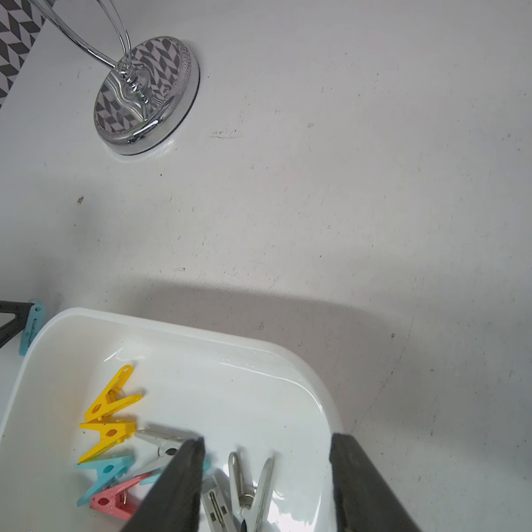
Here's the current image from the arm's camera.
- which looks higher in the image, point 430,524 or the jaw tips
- The jaw tips
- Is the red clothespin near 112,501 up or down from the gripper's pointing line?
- Down
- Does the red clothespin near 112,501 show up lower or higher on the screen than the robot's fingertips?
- Lower
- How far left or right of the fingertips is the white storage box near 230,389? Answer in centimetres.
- 1.2 centimetres left
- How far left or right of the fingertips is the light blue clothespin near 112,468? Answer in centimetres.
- 10.8 centimetres left
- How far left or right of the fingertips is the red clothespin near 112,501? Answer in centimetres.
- 10.2 centimetres left
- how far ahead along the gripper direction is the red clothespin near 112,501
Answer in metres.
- About 0.067 metres
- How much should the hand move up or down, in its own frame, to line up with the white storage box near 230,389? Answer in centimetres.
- 8.5 centimetres down
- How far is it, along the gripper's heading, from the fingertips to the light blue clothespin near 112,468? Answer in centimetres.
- About 8.6 centimetres
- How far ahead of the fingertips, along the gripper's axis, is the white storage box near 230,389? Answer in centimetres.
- About 10.3 centimetres
